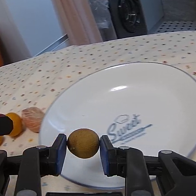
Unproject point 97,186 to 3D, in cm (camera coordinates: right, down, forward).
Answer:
(0.1, 7.6, 15.6)

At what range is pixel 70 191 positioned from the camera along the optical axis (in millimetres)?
196

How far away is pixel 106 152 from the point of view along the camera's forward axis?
4.19 inches

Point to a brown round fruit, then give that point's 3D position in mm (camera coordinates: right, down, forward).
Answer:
(83, 146), at (-10, 33, 131)

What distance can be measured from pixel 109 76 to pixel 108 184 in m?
0.182

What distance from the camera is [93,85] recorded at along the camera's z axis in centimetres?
30.3

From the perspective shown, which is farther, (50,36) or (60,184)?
(50,36)

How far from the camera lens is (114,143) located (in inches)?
9.06

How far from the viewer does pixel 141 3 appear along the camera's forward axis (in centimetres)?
196.1

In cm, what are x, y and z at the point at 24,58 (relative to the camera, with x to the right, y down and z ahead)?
(-44.4, -23.9, 110.7)

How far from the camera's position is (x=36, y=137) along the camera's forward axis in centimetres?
28.7

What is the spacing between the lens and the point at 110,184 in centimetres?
16.0

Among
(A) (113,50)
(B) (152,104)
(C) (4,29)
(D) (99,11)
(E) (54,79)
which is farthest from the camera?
(D) (99,11)

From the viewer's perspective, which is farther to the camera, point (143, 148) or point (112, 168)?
point (143, 148)

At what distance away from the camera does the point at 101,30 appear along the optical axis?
5.048 feet

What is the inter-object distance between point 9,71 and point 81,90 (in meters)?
0.385

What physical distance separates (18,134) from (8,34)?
3.133ft

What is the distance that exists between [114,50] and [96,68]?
0.087 meters
